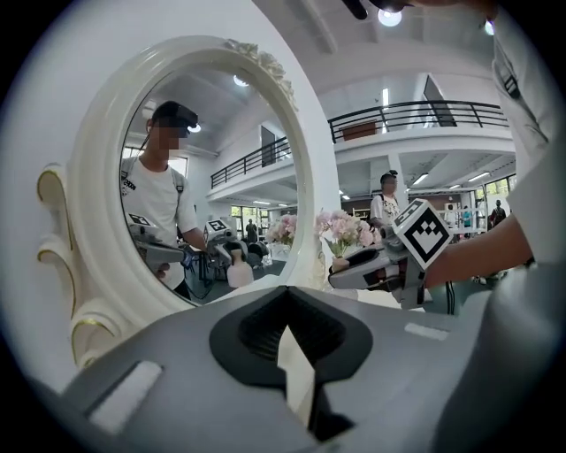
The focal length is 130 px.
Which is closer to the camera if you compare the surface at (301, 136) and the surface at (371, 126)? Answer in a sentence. The closer one is the surface at (301, 136).
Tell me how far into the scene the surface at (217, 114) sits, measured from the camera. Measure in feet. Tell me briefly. About 11.4 feet.
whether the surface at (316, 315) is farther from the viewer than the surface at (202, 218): no
